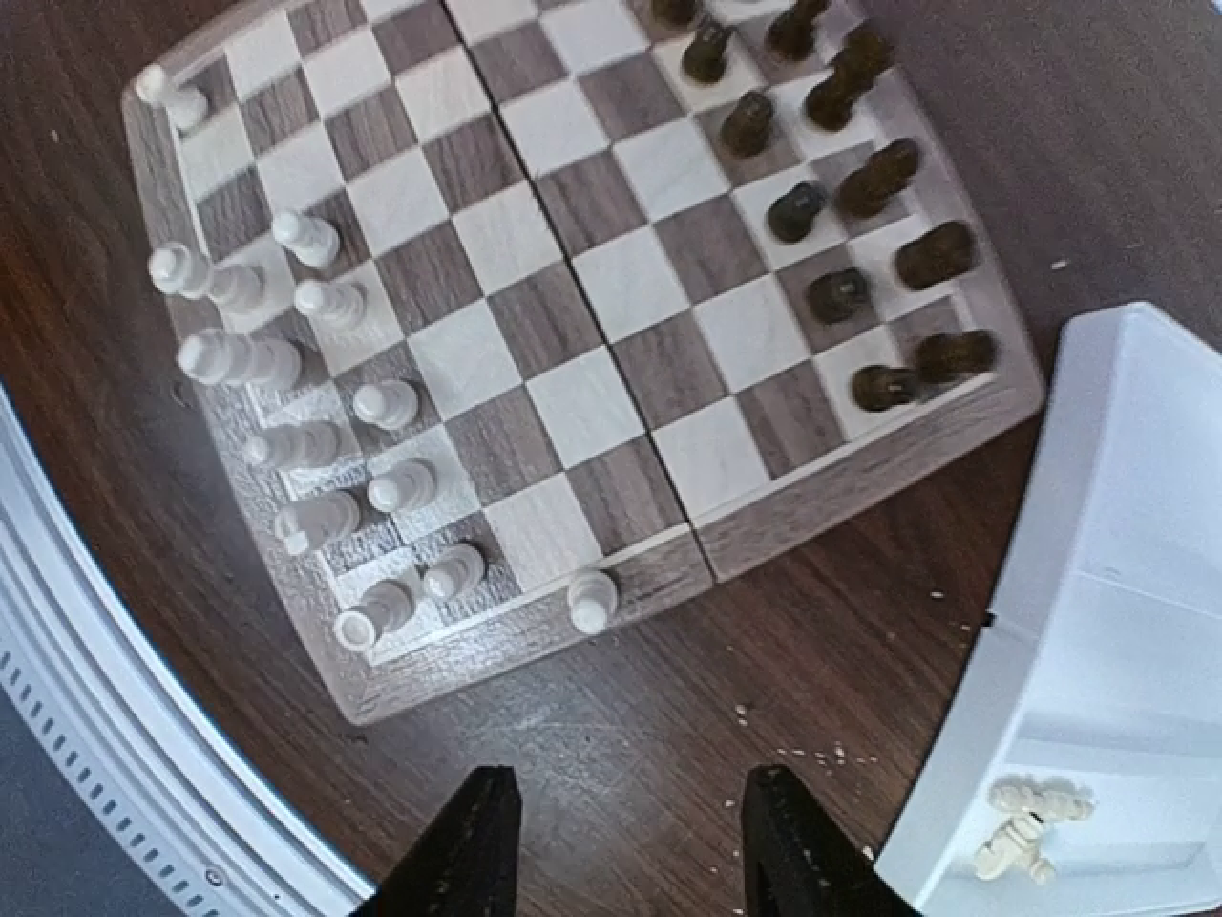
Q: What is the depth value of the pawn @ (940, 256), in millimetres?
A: 175
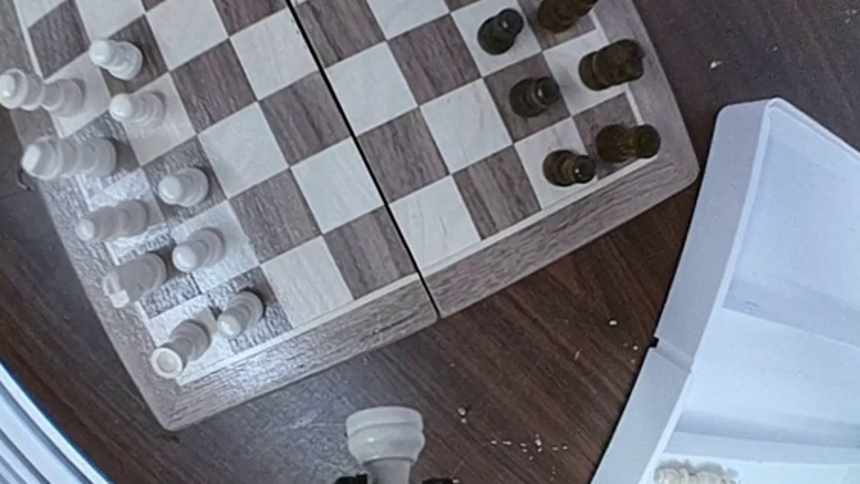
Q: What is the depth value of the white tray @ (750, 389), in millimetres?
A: 255
